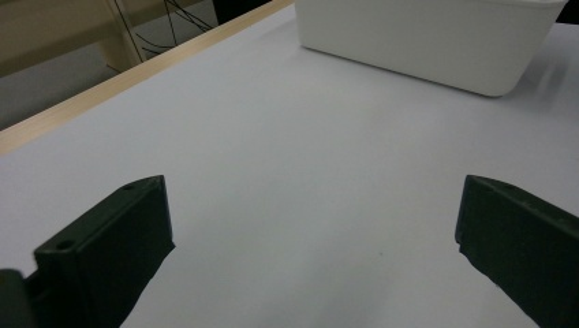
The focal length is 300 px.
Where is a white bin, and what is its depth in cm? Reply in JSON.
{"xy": [463, 44], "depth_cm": 28.8}
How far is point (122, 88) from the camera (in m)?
0.42
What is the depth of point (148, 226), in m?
0.08
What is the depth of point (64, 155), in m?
0.29
